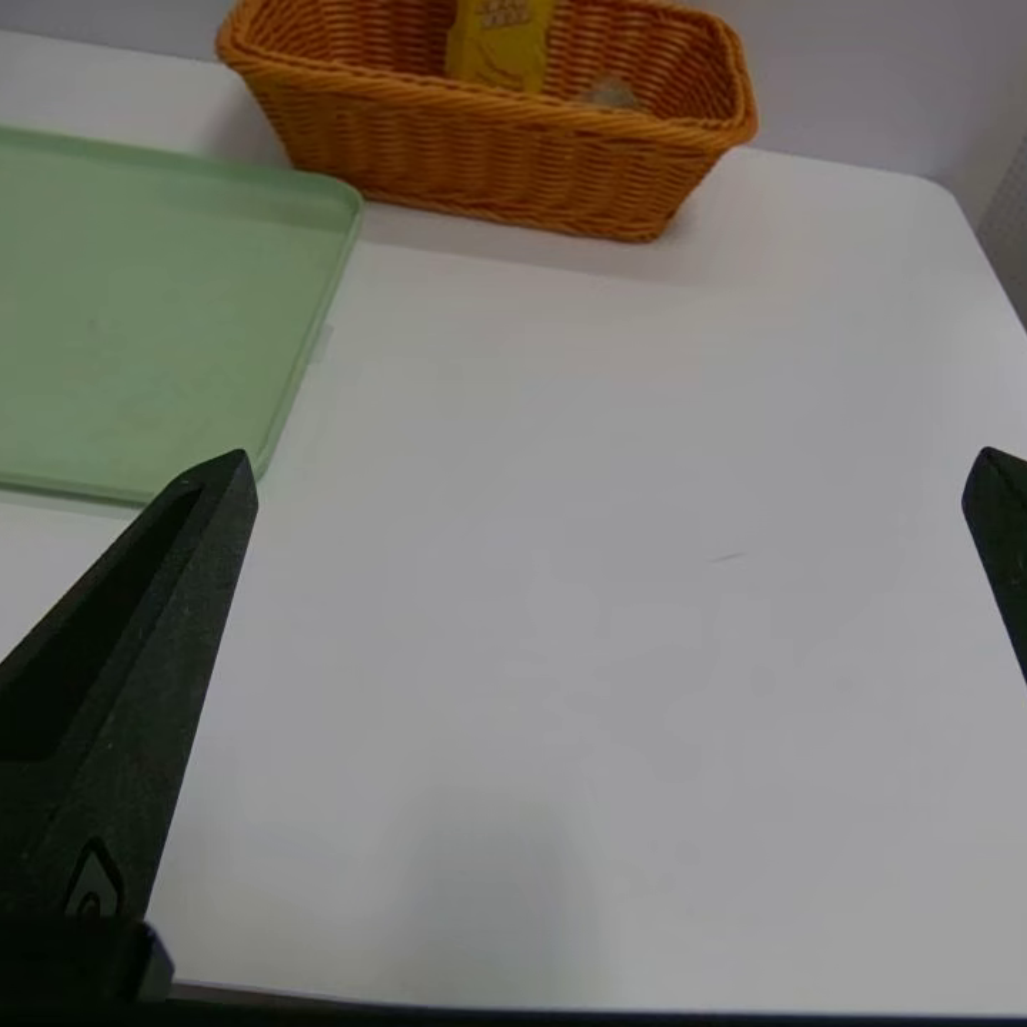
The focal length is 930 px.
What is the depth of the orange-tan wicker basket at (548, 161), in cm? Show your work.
Actual span ≈ 26.3 cm
Opposite edges: (270, 120), (756, 120)
Span in pixels = 756 − 270 = 486 px
Distance = focal length × actual span / span in pixels = 930 × 26.3 / 486 = 50.3 cm
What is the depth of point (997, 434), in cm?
47.4
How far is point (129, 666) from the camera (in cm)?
8.0
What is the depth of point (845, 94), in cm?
64.9
